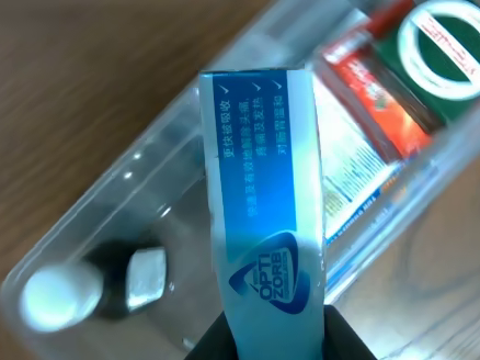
Viewing this image upside down (turned, not mirrored), which side of the small white-capped bottle at 61,296 is the red packet at 374,93 on, left or right?
A. right
B. left
B. left
Suppose both were swapped for identical balls at the same spots. Which ball would appear tinier, the light blue packet at 264,209 or the red packet at 374,93?
A. the red packet
B. the light blue packet
A. the red packet
Of two statements, 'the container at 83,209 is left of the centre' and 'the container at 83,209 is right of the centre', which is false, the second or the first?
A. the first
B. the second
B. the second
Which side should I shove the container at 83,209 from, right or left, so it slides out of the frame across the closer side edge?
A. right
B. left
A. right
If someone said the light blue packet at 264,209 is to the right of the red packet at 374,93 in this photo, would they be right?
A. yes
B. no
B. no
Of the light blue packet at 264,209 and the red packet at 374,93, is the light blue packet at 264,209 the one that isn't nearer the camera?
A. no
B. yes
A. no
